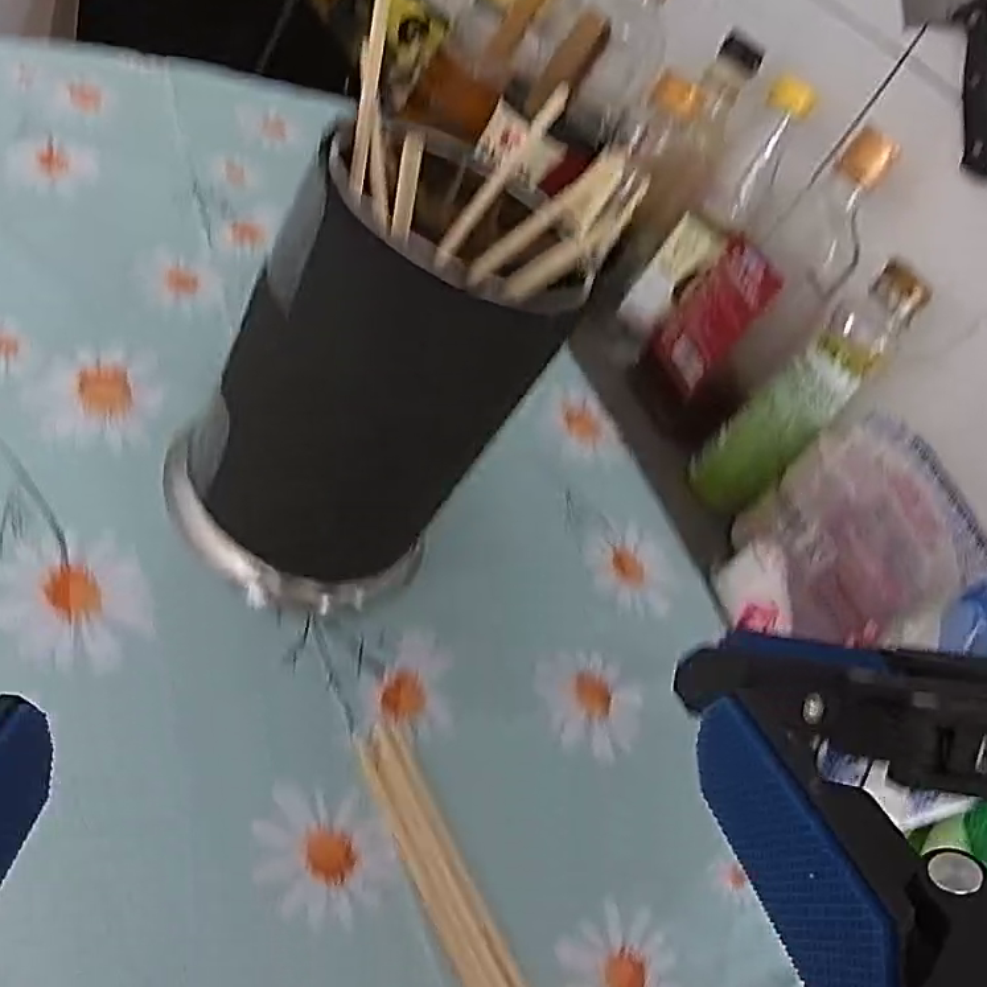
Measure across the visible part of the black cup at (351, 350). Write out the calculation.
True size ≈ 9.6 cm
Endpoints: (256, 286), (488, 442)
Size in the image = sqrt((488 - 256)^2 + (442 - 286)^2) = 280 px
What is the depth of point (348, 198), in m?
0.230
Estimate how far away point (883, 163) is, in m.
0.409
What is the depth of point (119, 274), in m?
0.411
